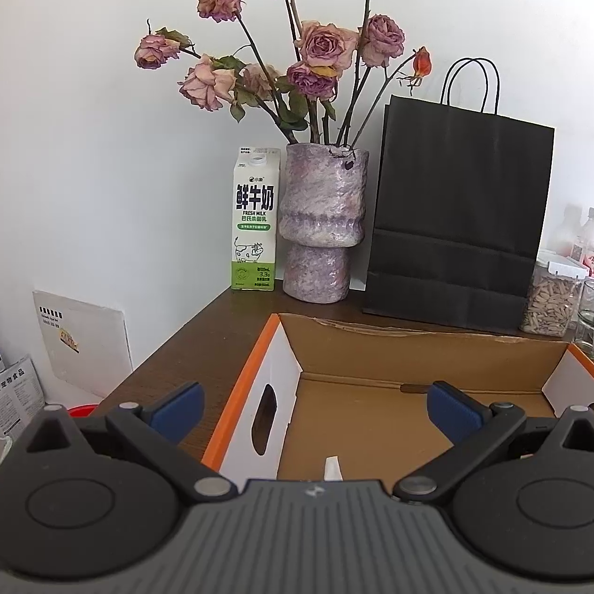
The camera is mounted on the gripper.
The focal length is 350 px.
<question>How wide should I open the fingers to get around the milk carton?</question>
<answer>2.8 in</answer>
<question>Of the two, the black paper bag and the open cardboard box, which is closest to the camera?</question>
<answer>the open cardboard box</answer>
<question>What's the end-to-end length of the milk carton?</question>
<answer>9.3 in</answer>
